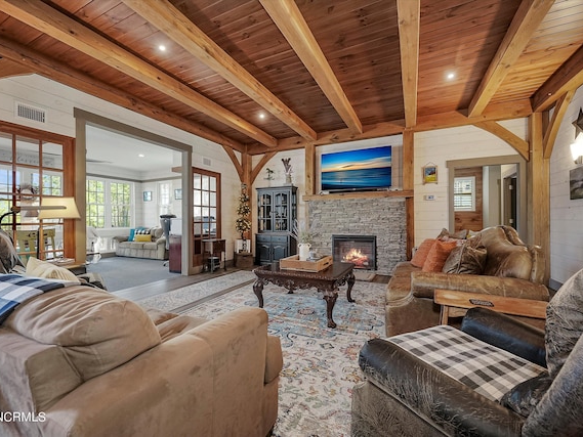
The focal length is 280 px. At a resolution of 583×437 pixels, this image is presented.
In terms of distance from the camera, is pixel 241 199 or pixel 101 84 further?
pixel 241 199

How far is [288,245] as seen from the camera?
19.5 feet

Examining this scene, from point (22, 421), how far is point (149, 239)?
7654 mm

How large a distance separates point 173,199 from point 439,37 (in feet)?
26.9

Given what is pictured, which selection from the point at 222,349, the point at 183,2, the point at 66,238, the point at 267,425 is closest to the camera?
the point at 222,349

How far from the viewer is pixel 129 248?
7533 mm

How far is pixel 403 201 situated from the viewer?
5.14 metres

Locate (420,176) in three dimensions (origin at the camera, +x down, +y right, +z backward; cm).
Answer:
(-76, 232, -508)

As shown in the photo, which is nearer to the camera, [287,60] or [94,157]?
[287,60]

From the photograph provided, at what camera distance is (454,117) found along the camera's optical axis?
4763 mm

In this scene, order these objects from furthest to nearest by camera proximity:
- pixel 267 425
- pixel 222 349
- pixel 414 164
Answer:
1. pixel 414 164
2. pixel 267 425
3. pixel 222 349

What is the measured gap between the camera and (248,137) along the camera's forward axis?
6022mm

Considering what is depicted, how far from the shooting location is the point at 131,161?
769 cm

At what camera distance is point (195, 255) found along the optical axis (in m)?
5.26

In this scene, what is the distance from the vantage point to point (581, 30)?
2.74m

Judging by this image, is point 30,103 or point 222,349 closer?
point 222,349

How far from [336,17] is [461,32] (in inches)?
49.2

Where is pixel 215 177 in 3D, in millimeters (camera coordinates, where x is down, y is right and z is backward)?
(-871, -1623, -5798)

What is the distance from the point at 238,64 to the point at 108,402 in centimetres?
327

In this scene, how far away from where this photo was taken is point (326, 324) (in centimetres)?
270

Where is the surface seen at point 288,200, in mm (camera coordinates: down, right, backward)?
(-401, -83, -5982)

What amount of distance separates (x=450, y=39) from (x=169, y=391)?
11.8ft

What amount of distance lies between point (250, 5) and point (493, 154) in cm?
441
